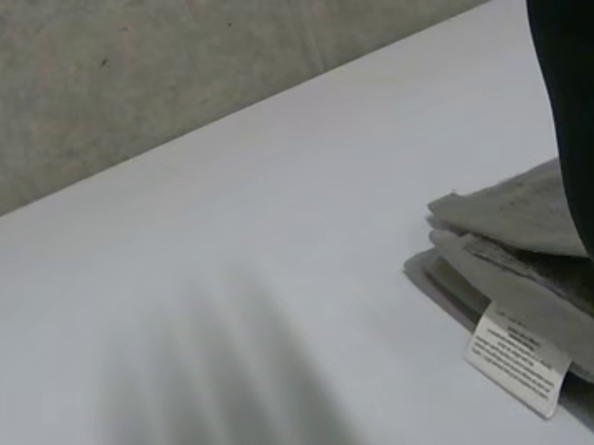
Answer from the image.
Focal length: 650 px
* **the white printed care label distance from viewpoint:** 26.1 cm
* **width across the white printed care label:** 2.4 cm
